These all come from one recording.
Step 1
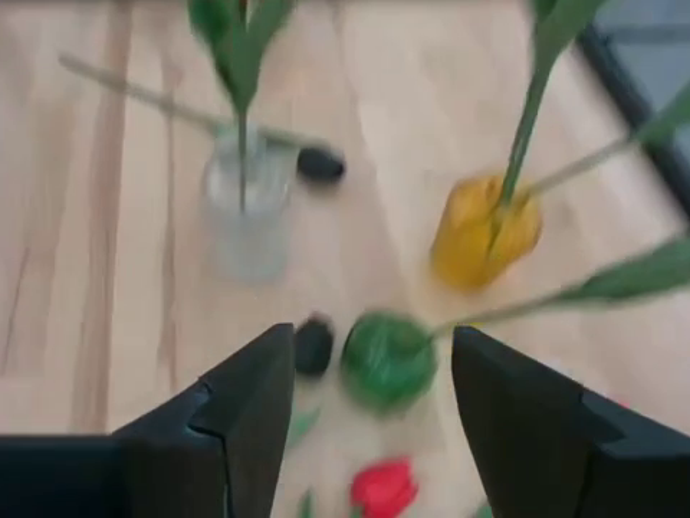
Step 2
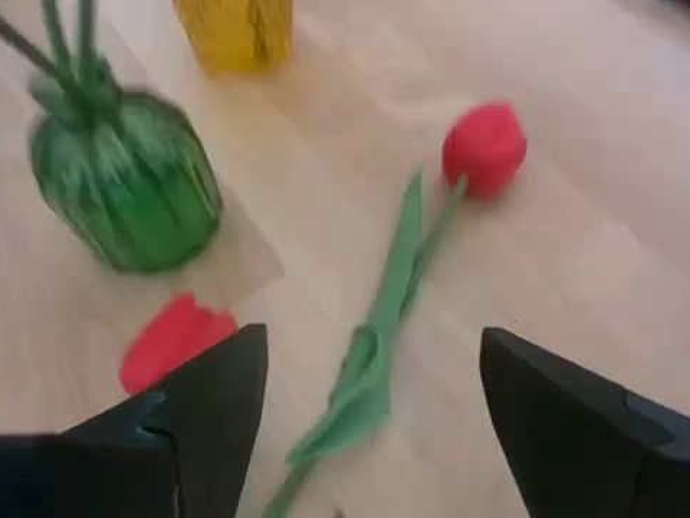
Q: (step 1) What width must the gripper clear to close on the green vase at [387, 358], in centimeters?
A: Looks like 6.1 centimetres.
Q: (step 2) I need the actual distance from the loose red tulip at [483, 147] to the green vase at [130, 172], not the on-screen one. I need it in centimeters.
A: I get 14.0 centimetres.
